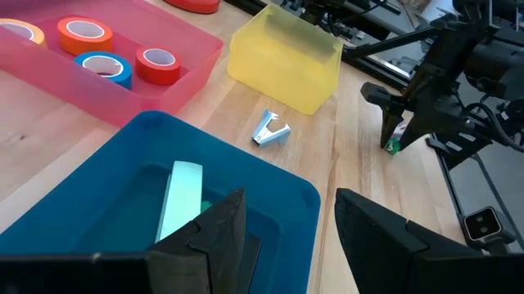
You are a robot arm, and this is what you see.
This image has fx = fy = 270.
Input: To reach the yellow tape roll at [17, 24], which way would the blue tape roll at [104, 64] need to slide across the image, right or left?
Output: Left.
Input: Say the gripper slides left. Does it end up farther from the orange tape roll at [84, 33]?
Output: No.
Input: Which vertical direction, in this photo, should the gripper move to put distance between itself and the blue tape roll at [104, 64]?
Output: Down.
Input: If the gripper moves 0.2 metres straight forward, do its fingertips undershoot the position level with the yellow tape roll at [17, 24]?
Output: Yes.
